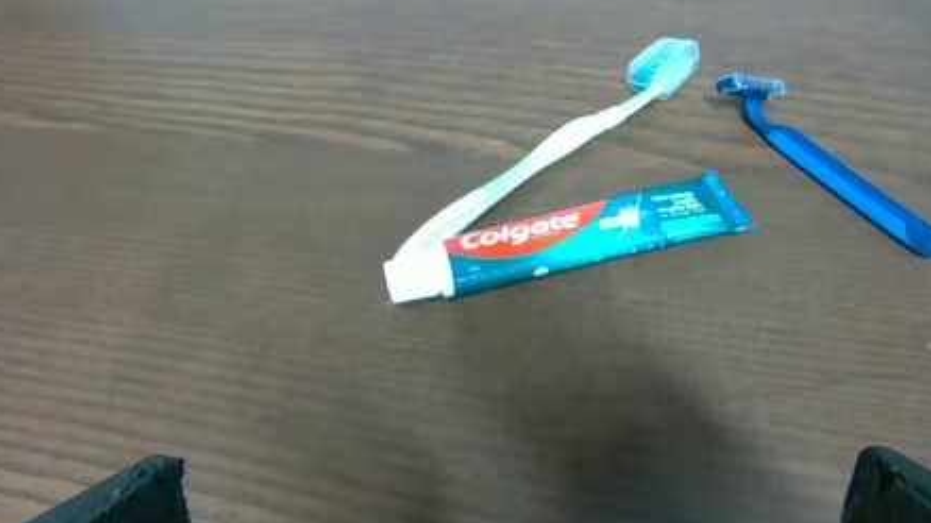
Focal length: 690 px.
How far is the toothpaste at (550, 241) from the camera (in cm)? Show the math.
Actual size ≈ 14.2 cm
Endpoints: (388, 279), (732, 200)
Apparent size = √((732 - 388)² + (279 - 200)²) = 353 px
Distance from the camera = focal length × actual size / apparent size = 690 × 14.2 / 353 = 27.8 cm
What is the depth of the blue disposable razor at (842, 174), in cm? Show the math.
Actual size ≈ 11.7 cm
Endpoints: (734, 73), (929, 256)
Apparent size = √((929 - 734)² + (256 - 73)²) = 267 px
Distance from the camera = focal length × actual size / apparent size = 690 × 11.7 / 267 = 30.2 cm
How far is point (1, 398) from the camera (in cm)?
24.5
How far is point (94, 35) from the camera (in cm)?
39.8
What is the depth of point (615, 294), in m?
0.265
